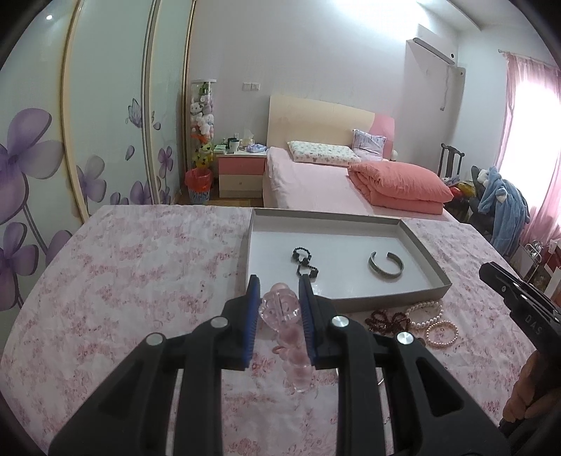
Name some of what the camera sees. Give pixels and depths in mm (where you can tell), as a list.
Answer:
- silver cuff [384, 266]: 343 mm
- grey tray [426, 252]: 341 mm
- black bead bracelet [304, 260]
- pink crystal bead bracelet [281, 309]
- white pearl strand [426, 310]
- dark red bead bracelet [387, 320]

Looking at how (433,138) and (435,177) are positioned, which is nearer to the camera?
(435,177)

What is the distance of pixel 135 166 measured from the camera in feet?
3.724

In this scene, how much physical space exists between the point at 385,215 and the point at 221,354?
4.375ft

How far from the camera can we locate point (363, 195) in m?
1.420

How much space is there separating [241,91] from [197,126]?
1.899 ft

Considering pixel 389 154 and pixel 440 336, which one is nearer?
pixel 440 336

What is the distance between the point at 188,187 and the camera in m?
1.889

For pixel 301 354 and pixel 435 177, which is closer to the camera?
pixel 301 354

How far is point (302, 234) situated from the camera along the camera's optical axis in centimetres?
40.0

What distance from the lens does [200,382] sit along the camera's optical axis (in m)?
0.047

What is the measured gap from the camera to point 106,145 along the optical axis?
0.775 m

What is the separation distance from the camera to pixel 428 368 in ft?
0.153

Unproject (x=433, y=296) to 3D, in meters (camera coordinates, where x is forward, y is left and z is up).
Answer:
(0.267, -0.244, -0.107)

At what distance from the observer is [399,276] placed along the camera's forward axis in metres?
0.323

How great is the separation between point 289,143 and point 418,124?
180.1 cm

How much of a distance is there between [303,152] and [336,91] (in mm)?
920

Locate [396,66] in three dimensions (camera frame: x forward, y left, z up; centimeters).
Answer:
(173.7, -139.9, 193.8)
